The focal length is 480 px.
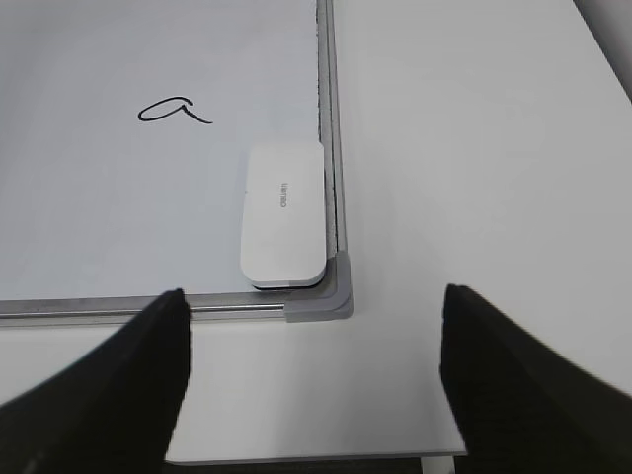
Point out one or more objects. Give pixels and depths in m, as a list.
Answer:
- eraser [284,213]: 0.353 m

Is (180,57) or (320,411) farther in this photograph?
(180,57)

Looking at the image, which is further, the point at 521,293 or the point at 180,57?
the point at 180,57

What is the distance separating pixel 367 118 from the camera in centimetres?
45.9

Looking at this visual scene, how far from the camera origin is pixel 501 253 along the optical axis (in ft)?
1.220

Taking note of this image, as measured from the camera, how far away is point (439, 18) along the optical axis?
1.766 ft

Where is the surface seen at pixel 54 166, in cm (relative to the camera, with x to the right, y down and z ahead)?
(-23.9, -4.8, 44.3)

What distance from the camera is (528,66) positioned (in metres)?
0.486

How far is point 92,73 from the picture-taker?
1.686 feet

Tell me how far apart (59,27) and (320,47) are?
307 mm

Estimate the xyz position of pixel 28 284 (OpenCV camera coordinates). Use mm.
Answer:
(-223, 51, 376)

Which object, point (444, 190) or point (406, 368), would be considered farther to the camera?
point (444, 190)

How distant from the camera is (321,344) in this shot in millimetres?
340

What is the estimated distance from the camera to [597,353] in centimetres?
32.6

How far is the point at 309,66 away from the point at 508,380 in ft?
1.504

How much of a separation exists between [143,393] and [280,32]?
506 mm

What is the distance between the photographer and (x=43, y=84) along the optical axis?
1.668 feet

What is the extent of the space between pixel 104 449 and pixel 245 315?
0.280 metres
